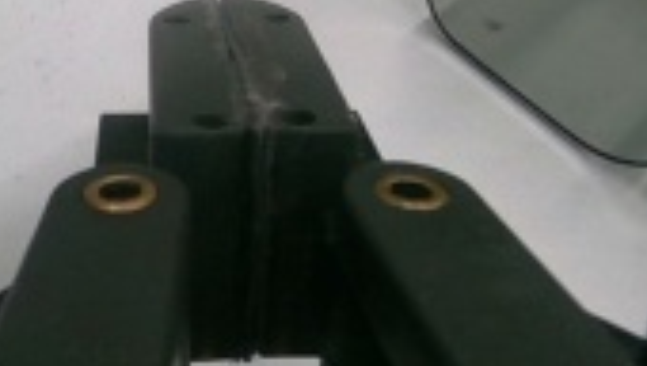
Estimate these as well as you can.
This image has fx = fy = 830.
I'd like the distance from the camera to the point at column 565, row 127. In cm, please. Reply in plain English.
The distance between the lens and the point at column 565, row 127 is 17.7 cm.
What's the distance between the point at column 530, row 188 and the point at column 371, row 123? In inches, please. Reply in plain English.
The direct distance between the point at column 530, row 188 and the point at column 371, row 123 works out to 1.3 in.
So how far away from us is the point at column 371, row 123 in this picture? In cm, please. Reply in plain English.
The range from the camera to the point at column 371, row 123 is 16.3 cm.
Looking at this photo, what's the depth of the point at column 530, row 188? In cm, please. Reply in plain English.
Seen from the camera, the point at column 530, row 188 lies at a depth of 16.7 cm.
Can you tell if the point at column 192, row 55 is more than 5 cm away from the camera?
Yes
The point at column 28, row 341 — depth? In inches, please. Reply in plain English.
Looking through the camera, the point at column 28, row 341 is about 2.3 in away.
